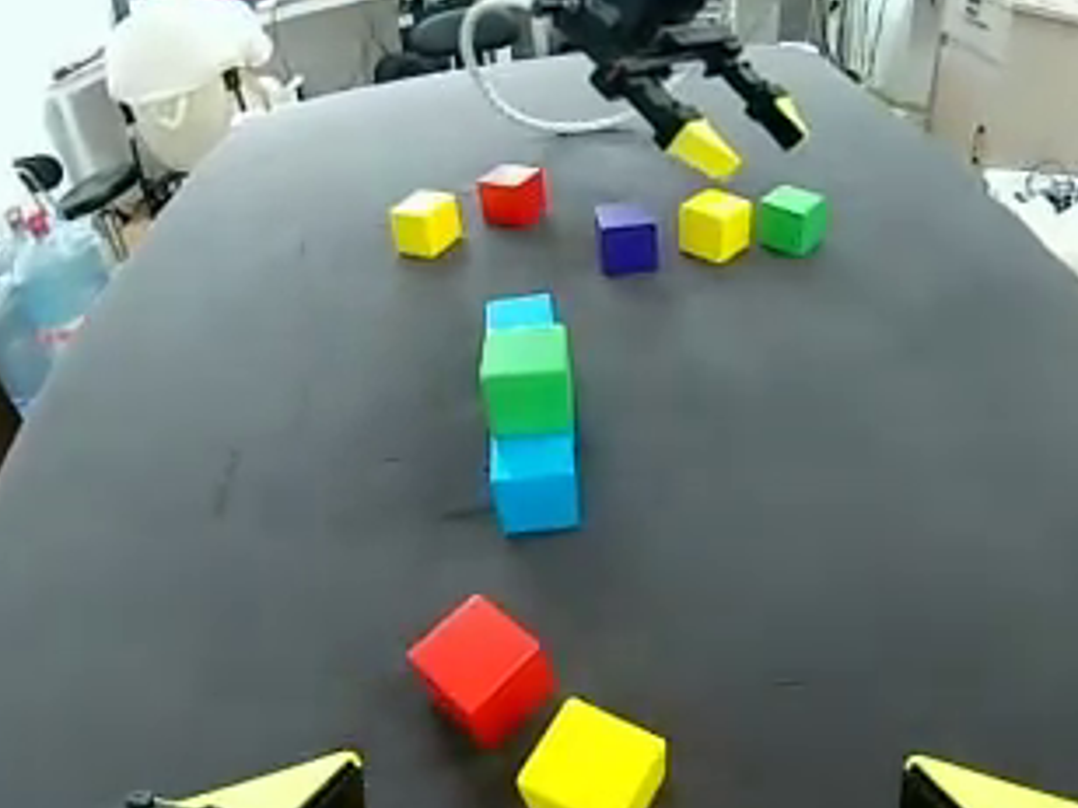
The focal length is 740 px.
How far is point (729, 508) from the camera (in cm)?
28.8
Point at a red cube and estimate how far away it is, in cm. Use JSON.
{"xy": [481, 666], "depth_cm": 21.5}
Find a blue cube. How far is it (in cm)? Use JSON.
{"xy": [530, 466], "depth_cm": 26.5}
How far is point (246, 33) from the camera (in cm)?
154.8
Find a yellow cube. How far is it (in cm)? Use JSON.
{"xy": [589, 778], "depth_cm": 19.1}
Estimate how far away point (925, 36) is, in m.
1.847
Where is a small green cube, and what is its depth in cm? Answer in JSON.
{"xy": [792, 218], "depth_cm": 39.6}
